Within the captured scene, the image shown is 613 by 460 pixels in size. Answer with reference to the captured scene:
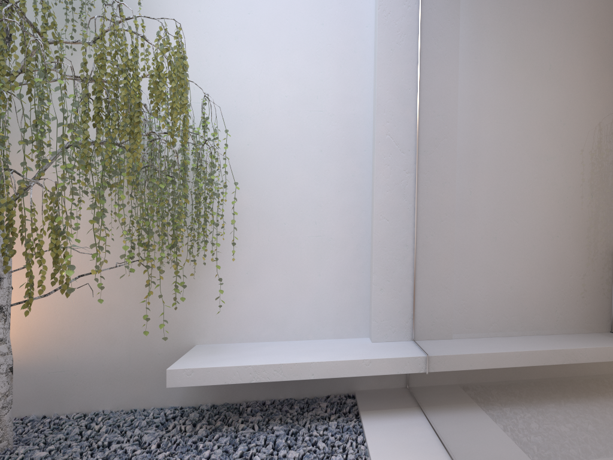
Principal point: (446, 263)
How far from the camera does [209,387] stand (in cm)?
344

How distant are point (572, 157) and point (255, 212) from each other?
2.70 meters

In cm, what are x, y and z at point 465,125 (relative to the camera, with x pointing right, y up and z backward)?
(7, 64, -234)

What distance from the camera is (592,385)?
123 cm

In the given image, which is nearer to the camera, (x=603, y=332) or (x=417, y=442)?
(x=603, y=332)

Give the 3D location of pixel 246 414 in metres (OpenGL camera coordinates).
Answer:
(-1.28, -0.97, -3.26)

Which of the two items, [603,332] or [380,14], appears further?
[380,14]

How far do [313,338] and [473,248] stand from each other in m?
1.86

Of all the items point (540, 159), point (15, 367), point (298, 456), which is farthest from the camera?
point (15, 367)

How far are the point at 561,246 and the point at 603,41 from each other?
1.71ft

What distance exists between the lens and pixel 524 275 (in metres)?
1.65

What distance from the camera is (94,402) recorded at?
3274 mm

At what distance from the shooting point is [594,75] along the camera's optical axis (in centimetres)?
123

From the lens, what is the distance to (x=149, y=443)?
278cm

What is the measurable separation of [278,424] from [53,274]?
4.88 ft

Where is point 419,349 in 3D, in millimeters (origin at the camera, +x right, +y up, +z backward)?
(-174, -558, -3292)

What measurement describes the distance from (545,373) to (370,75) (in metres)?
2.85

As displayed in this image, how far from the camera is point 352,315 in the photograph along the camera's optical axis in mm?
3657

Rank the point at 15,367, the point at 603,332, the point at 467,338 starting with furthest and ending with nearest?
the point at 15,367 → the point at 467,338 → the point at 603,332

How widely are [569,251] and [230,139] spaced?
286cm

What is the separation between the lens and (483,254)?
6.74 ft

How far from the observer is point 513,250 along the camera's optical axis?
174 cm
